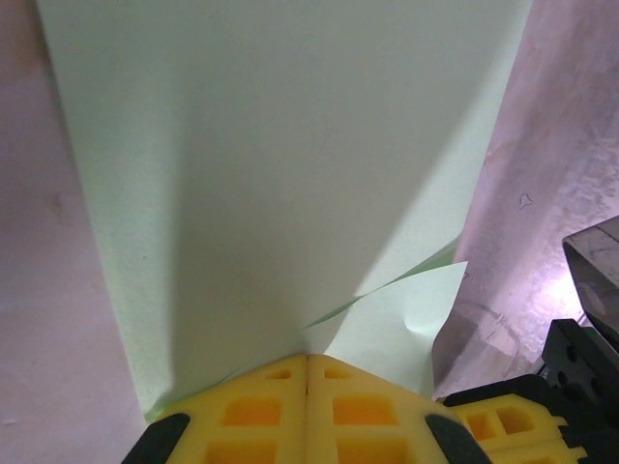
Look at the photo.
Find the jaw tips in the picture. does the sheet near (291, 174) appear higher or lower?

higher

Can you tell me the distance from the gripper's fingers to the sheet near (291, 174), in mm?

51

